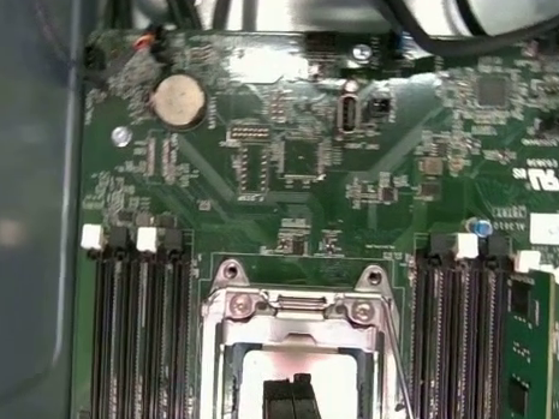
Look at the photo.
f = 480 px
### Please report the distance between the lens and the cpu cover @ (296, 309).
18.2 centimetres

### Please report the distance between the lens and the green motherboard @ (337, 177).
18.8 centimetres

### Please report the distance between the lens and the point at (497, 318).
18.1 centimetres

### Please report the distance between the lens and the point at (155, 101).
18.4 centimetres

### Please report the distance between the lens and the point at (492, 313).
18.1 centimetres

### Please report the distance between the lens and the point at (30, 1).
15.2 centimetres

